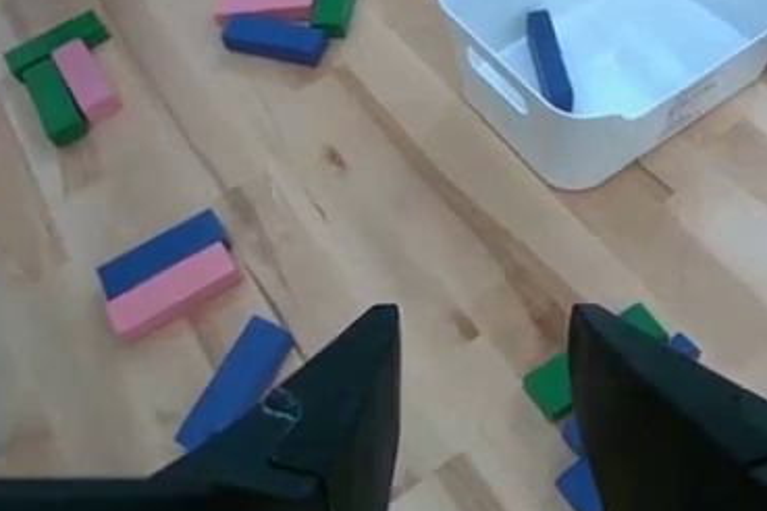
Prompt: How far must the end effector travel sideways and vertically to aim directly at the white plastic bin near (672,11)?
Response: 15.5 cm right and 2.9 cm up.

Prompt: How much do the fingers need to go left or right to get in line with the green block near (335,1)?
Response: 8.4 cm left.

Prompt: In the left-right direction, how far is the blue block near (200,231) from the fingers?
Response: 15.0 cm left.

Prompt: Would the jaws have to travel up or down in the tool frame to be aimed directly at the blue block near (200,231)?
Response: Down.

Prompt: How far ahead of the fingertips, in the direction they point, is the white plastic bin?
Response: ~39.8 cm.

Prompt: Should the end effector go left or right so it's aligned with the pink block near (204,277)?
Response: Left.

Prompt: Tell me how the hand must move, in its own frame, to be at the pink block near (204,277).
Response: 14.2 cm left, 10.9 cm down and 25.5 cm forward.

